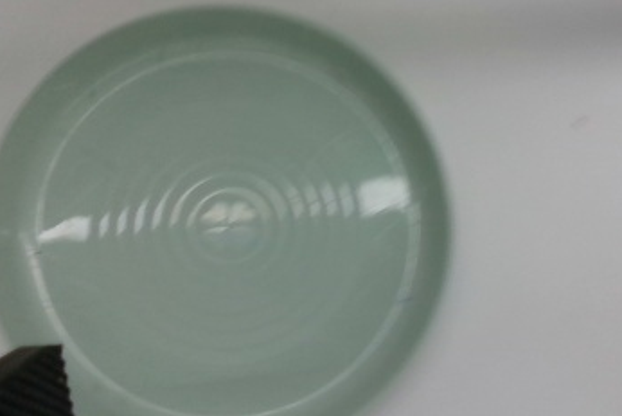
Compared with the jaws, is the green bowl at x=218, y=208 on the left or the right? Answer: I'd say left.
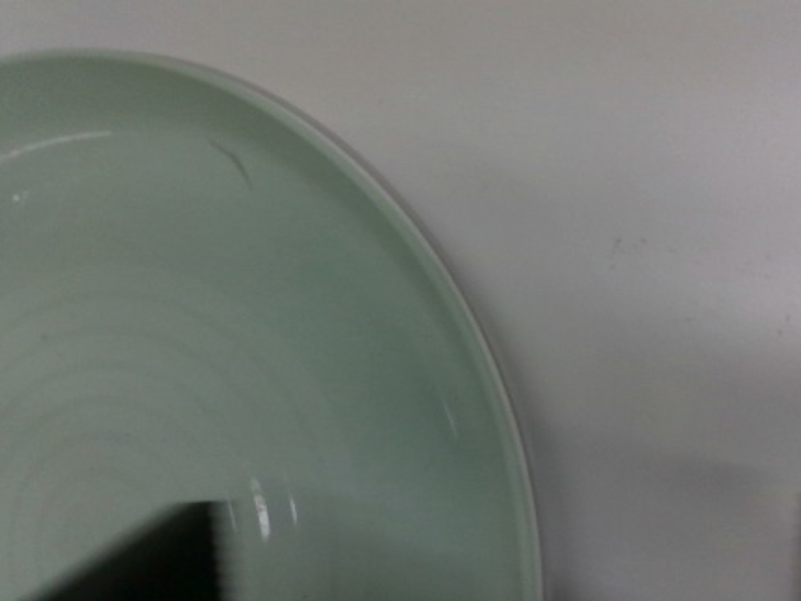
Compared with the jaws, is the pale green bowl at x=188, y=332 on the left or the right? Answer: I'd say left.
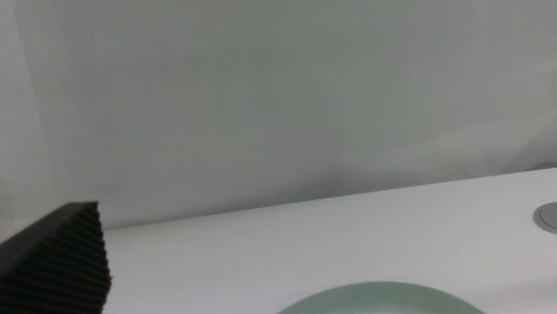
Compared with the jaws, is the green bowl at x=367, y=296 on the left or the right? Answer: I'd say right.
